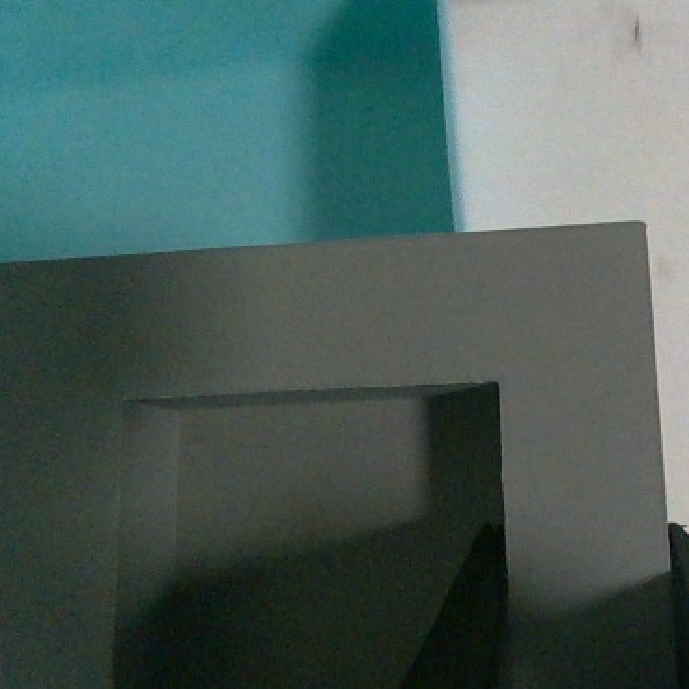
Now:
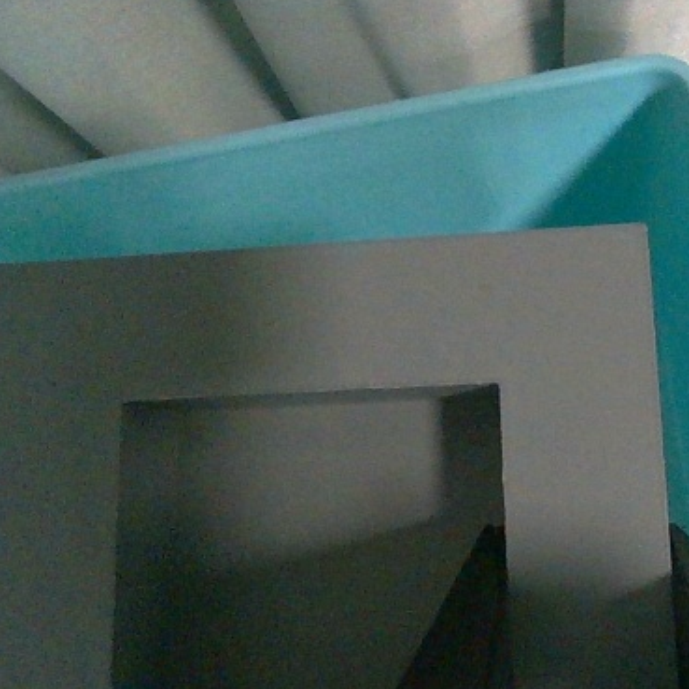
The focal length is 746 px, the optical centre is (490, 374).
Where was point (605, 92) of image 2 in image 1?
out of view
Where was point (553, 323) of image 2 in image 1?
moved
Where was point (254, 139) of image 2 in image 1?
out of view
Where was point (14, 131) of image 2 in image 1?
out of view
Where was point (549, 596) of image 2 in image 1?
moved
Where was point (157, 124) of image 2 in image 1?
out of view
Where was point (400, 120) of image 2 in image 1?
out of view
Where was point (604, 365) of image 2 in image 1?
moved
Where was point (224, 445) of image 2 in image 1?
moved
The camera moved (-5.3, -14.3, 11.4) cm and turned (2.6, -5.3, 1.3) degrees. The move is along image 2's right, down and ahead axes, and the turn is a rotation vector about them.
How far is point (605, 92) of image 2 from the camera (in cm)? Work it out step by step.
Match in image 1: out of view, so can't triangulate
Depth ≈ 19.3 cm
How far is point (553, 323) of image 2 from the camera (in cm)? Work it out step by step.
Match in image 1: it moved, so can't triangulate
Depth ≈ 9.1 cm
